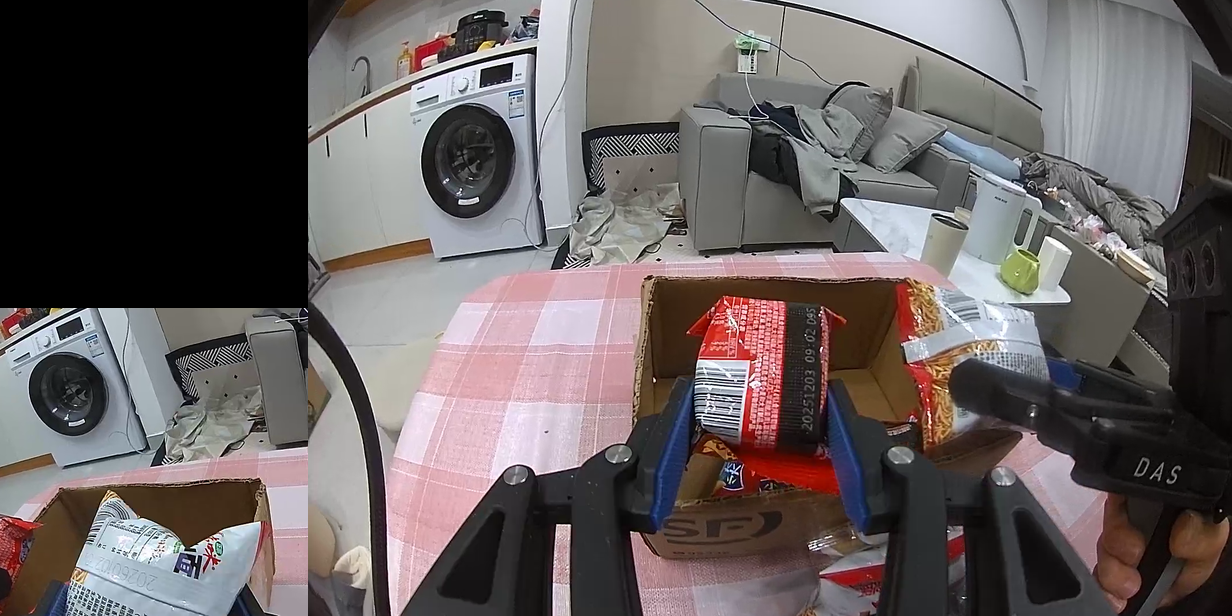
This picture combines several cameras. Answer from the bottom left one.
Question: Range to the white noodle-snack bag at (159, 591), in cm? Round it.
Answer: Depth: 9 centimeters.

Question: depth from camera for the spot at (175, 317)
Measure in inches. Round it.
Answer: Roughly 75 inches.

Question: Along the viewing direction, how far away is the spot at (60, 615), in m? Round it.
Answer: 0.09 meters or so.

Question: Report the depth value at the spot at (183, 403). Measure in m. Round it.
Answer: Roughly 2.00 meters.

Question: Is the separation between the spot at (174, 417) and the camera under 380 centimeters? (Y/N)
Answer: Y

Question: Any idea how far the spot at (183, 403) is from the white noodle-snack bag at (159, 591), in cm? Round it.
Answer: About 197 centimeters.

